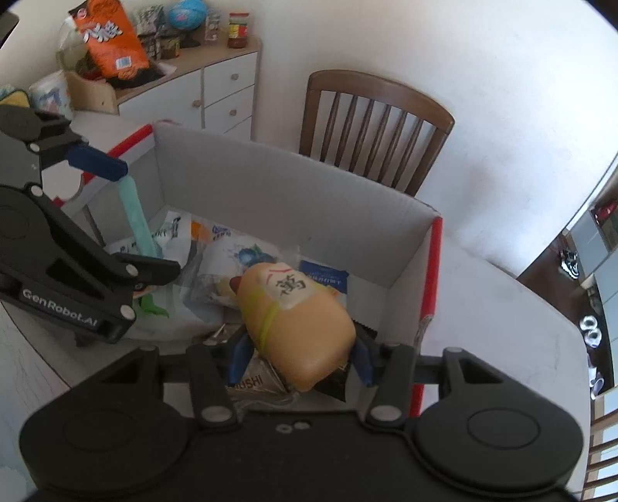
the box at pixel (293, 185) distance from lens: 23.0 centimeters.
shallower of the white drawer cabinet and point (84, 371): Point (84, 371).
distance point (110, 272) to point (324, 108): 86.6 centimeters.
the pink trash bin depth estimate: Can't see any pink trash bin.
